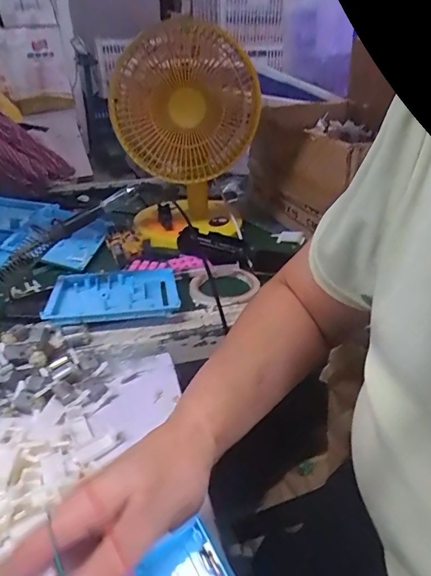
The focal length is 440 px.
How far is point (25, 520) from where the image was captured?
33.1 cm

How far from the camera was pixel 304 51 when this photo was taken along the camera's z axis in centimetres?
168.2

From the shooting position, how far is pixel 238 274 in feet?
2.122

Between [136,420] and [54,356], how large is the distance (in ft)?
0.416

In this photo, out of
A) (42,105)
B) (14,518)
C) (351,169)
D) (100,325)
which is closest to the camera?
(14,518)

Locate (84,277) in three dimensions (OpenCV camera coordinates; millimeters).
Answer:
(-181, -15, 601)

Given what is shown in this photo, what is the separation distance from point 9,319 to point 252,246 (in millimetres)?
388

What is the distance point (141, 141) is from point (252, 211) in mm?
272

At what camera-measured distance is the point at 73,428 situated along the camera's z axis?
41.5 cm

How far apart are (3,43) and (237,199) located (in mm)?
1188

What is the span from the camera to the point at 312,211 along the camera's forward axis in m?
0.707

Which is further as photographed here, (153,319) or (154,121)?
(154,121)

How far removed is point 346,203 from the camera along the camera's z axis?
308 mm

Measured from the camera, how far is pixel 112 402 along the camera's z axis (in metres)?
0.449

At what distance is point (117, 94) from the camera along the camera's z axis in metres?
0.629

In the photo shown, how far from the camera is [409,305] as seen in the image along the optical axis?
0.254m

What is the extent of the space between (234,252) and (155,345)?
0.778 feet

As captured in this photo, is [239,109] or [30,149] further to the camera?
[30,149]

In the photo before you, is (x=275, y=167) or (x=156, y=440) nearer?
(x=156, y=440)

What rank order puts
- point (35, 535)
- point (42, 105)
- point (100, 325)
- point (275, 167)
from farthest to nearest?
1. point (42, 105)
2. point (275, 167)
3. point (100, 325)
4. point (35, 535)

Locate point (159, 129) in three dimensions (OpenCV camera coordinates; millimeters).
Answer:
(-83, -234, 645)

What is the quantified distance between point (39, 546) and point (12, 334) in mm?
320

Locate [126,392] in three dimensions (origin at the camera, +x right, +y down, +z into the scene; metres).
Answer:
(-0.094, 0.110, 0.461)
